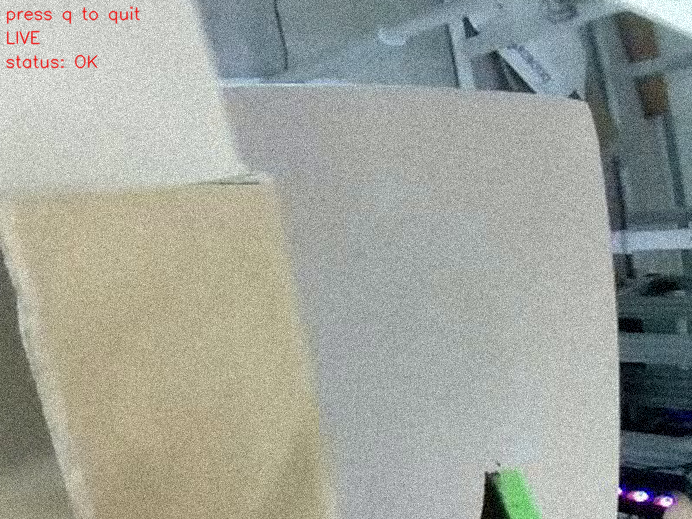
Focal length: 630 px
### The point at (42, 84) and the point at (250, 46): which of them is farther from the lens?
The point at (250, 46), I'd say.

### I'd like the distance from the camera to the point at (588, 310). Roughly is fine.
It's 515 millimeters away.

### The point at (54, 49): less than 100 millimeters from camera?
nope

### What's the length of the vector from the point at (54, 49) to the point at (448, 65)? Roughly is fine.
I'd say 1522 millimeters.

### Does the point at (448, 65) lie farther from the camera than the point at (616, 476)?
yep

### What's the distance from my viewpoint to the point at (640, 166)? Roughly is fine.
2311 millimeters from the camera.

